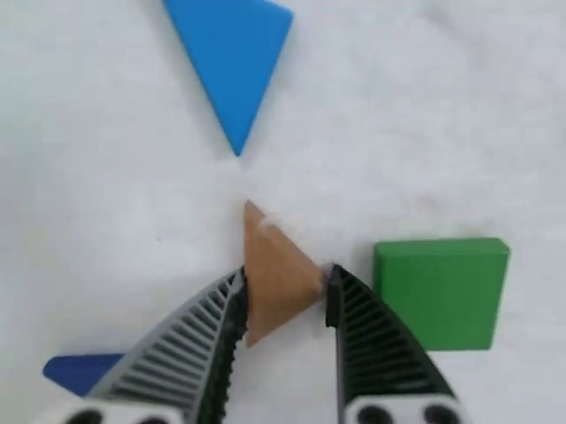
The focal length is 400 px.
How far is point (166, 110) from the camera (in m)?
0.101
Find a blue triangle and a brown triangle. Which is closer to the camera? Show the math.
Blue triangle: pixel (233, 39), depth ≈ 8.9 cm
Brown triangle: pixel (284, 278), depth ≈ 11.3 cm
Compare the depths: 8.9 < 11.3
Closer to the camera: blue triangle
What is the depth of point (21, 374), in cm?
13.8
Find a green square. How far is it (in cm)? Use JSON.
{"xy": [440, 284], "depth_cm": 11.3}
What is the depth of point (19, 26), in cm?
9.4
